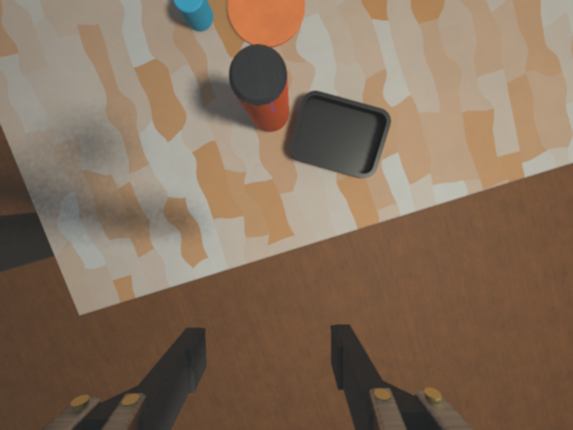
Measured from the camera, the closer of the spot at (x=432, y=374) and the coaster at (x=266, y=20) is the coaster at (x=266, y=20).
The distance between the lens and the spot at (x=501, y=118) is 371 mm.
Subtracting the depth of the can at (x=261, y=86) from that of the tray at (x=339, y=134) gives 130 mm.
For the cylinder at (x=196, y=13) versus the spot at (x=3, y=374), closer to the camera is the cylinder at (x=196, y=13).
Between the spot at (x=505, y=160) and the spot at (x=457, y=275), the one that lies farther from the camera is the spot at (x=457, y=275).
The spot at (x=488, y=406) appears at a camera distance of 1202 mm.
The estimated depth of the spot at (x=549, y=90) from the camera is 366 mm.
